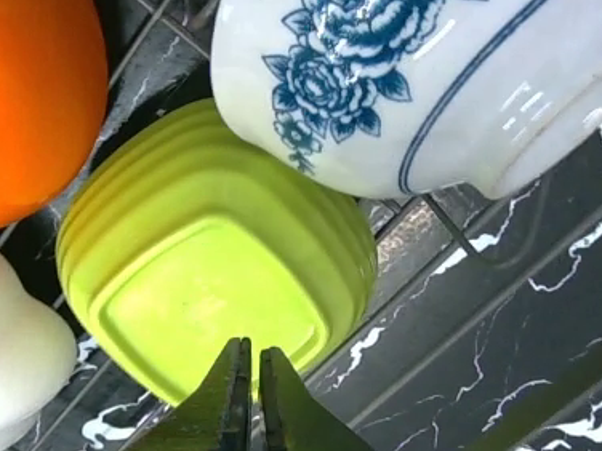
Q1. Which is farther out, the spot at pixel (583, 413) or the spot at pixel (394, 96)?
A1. The spot at pixel (583, 413).

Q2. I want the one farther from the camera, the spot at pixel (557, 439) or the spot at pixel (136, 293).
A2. The spot at pixel (557, 439).

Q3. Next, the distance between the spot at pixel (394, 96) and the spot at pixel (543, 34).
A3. Approx. 1.1 in.

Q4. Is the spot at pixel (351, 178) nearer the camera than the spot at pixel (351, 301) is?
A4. Yes.

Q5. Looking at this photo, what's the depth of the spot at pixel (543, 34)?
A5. Approx. 4.6 in.

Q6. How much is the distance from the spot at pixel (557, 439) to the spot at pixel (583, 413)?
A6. Approx. 0.7 in.

